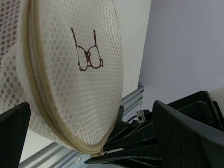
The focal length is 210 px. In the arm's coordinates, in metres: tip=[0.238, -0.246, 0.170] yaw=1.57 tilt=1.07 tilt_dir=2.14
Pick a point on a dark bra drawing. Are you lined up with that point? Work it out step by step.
Dark bra drawing: at (87, 50)
Spot straight below the gripper: (68, 98)
Offset right in the image: about 0.047 m
Offset up in the image: about 0.025 m
Image right, in the arm's axes = (cos(yaw), sin(yaw)) = (cos(1.57), sin(1.57)) = (0.001, 1.000)
Image up, in the arm's axes = (-sin(yaw), cos(yaw)) = (-1.000, 0.001)
Move = offset right * image right + offset up * image up = 0.047 * (0.001, 1.000) + 0.025 * (-1.000, 0.001) = (-0.025, 0.047) m
New position = tip + move = (0.238, -0.246) + (-0.025, 0.047) = (0.213, -0.199) m
Distance to move = sqrt((-0.025)^2 + 0.047^2) = 0.053 m
Lined up (within 0.02 m)? 0.053 >= 0.02, so no
